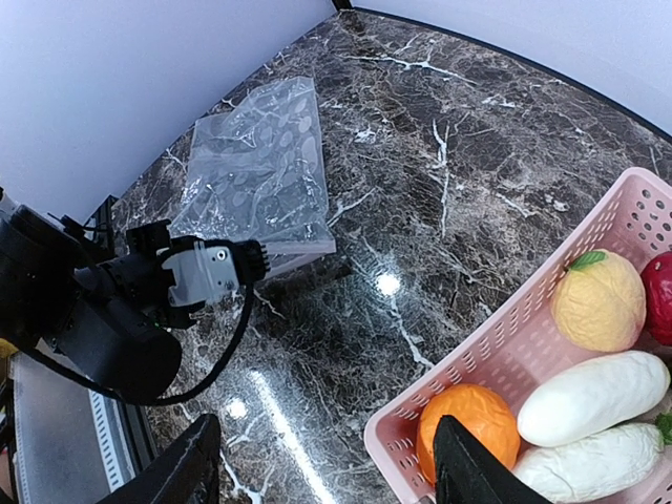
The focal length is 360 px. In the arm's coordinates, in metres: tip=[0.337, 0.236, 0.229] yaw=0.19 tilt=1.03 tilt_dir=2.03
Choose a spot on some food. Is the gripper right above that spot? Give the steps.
Food: pixel (599, 303)
Spot straight below the gripper: (423, 435)
Gap right in the picture ≈ 0.133 m
Gap up in the picture ≈ 0.064 m
Picture right, in the arm's axes = (cos(yaw), sin(yaw)) = (cos(0.19), sin(0.19)) = (0.982, 0.189)
Picture up, in the arm's axes = (-sin(yaw), cos(yaw)) = (-0.189, 0.982)
Move = gap right · picture right + gap up · picture up = 0.133 · (0.982, 0.189) + 0.064 · (-0.189, 0.982) = (0.119, 0.088) m
New position = tip + move = (0.337, 0.236) + (0.119, 0.088) = (0.456, 0.324) m
Distance to move = √(0.119² + 0.088²) = 0.148 m
Lined up (within 0.02 m)? 0.148 ≥ 0.02, so no
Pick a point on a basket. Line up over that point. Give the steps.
Basket: pixel (517, 351)
Spot straight below the gripper: (423, 435)
Gap right in the picture ≈ 0.079 m
Gap up in the picture ≈ 0.060 m
Picture right, in the arm's axes = (cos(yaw), sin(yaw)) = (cos(0.19), sin(0.19)) = (0.982, 0.189)
Picture up, in the arm's axes = (-sin(yaw), cos(yaw)) = (-0.189, 0.982)
Move = gap right · picture right + gap up · picture up = 0.079 · (0.982, 0.189) + 0.060 · (-0.189, 0.982) = (0.066, 0.074) m
New position = tip + move = (0.337, 0.236) + (0.066, 0.074) = (0.403, 0.310) m
Distance to move = √(0.066² + 0.074²) = 0.099 m
Already lined up (within 0.02 m)? 0.099 ≥ 0.02, so no
